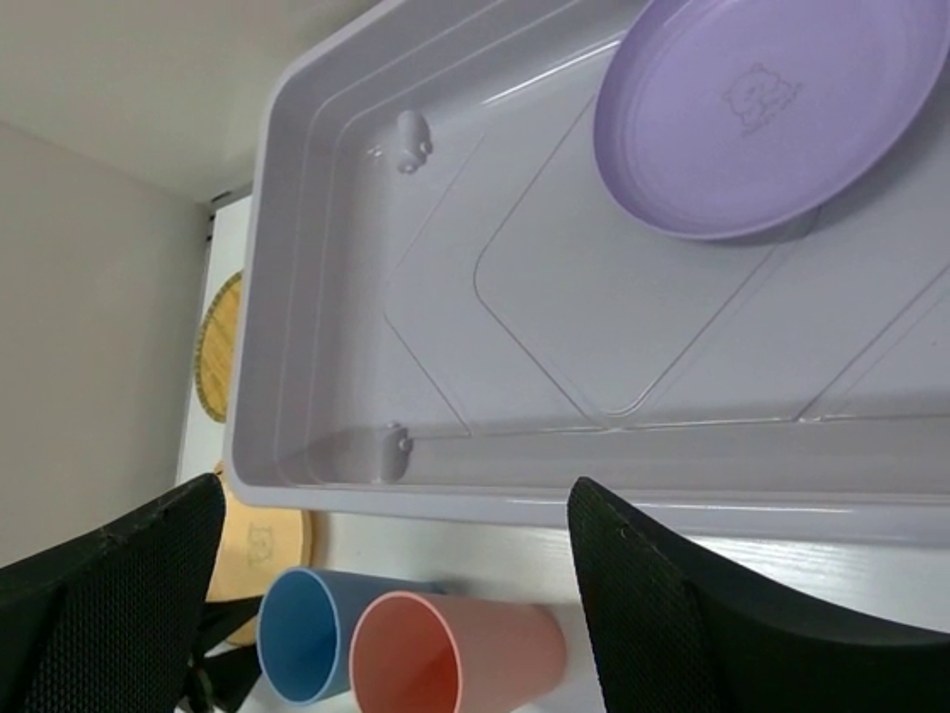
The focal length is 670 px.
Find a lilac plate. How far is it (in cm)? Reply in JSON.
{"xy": [763, 111], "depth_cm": 40.6}
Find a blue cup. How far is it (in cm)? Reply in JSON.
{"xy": [307, 635], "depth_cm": 47.8}
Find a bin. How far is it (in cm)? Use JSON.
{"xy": [542, 307], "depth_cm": 49.5}
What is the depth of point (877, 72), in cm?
36.6
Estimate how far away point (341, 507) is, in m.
0.45
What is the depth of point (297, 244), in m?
0.61
